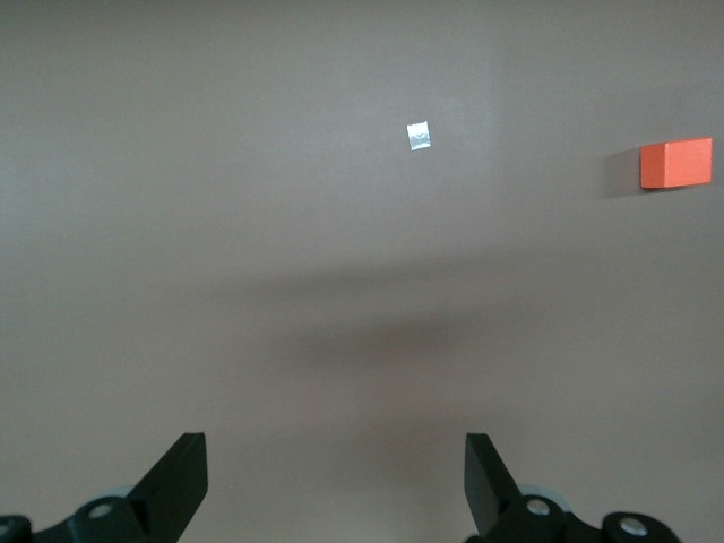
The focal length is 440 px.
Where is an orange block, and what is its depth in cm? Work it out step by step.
Position in the image: (680, 163)
Opposite edges: (674, 142), (679, 185)
Apparent size = √((679 - 674)² + (185 - 142)²) = 43 px
Real size ≈ 4.8 cm
Distance from the camera = focal length · real size / apparent size = 440 · 4.8 / 43 = 49.1 cm
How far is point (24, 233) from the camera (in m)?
0.562
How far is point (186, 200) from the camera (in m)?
0.546
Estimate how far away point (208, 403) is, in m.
0.598
